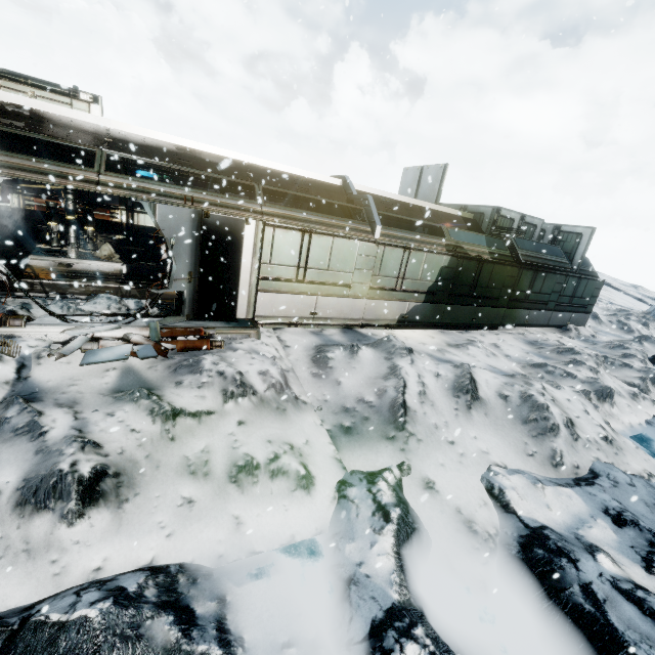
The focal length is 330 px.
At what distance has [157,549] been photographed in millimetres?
3951

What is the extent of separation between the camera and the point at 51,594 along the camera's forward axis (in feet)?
11.2

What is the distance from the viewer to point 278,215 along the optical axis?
8945mm

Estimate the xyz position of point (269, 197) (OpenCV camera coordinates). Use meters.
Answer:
(-2.58, -5.82, 14.60)

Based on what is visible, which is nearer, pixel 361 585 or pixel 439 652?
pixel 439 652

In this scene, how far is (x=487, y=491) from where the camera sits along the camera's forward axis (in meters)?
5.93

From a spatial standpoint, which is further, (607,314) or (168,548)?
(607,314)

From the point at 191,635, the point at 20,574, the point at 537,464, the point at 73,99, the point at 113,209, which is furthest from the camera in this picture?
the point at 113,209

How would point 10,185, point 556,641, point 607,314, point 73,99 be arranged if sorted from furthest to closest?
1. point 607,314
2. point 10,185
3. point 73,99
4. point 556,641

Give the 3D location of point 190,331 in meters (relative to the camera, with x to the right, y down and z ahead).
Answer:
(-3.21, 0.08, 7.70)

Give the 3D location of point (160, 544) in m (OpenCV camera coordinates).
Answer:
(-2.04, 2.65, 3.99)

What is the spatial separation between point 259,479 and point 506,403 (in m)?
6.31

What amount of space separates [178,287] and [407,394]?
587 centimetres

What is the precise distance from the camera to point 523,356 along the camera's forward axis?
470 inches

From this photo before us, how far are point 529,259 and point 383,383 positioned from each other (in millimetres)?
9451

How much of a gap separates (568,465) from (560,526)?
205 centimetres

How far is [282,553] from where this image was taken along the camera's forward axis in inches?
175

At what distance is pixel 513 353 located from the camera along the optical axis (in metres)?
12.1

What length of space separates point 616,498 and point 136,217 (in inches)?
700

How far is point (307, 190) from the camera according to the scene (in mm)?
10914

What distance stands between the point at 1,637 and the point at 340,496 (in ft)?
12.5

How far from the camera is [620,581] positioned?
14.1 ft

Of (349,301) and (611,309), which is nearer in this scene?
(349,301)
